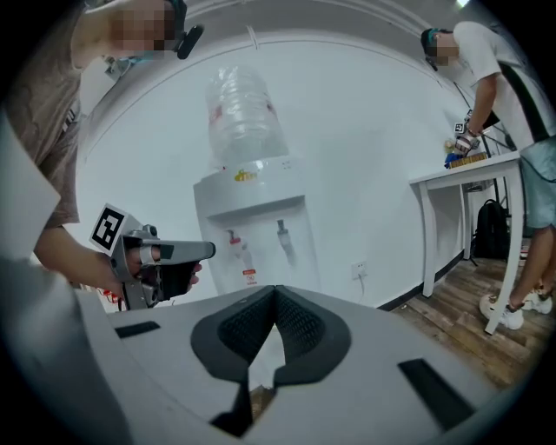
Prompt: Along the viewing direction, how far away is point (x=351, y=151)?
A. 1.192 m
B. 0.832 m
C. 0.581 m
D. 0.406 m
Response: C

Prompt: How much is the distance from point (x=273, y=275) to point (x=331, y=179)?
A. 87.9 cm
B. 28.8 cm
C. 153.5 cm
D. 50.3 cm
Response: D

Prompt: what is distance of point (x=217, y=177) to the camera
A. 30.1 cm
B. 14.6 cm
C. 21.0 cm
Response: A

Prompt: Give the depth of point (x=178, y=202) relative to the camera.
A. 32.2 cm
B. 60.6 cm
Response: B

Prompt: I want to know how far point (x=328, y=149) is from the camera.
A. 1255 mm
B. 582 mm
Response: B

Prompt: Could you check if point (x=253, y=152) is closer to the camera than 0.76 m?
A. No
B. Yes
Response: B

